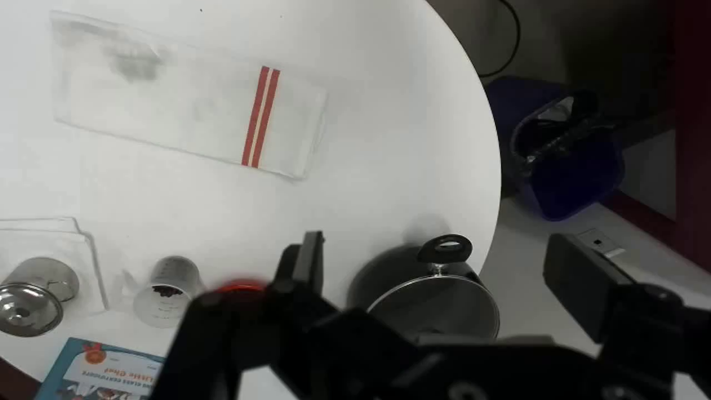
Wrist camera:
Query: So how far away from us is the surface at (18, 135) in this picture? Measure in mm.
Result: ~534 millimeters
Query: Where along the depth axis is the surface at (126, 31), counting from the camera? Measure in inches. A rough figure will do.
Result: ~20 inches
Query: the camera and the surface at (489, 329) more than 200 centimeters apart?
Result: no
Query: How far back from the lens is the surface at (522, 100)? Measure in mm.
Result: ~1170 millimeters
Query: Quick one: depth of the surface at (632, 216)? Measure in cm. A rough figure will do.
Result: ~116 centimeters
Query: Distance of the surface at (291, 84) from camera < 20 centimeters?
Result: no
